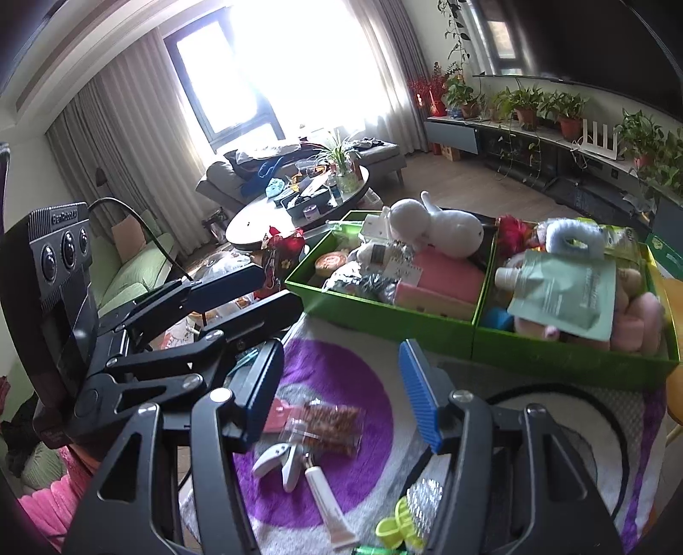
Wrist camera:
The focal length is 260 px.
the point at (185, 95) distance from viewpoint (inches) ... 61.7
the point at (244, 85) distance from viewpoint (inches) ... 70.7
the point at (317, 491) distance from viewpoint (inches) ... 7.7
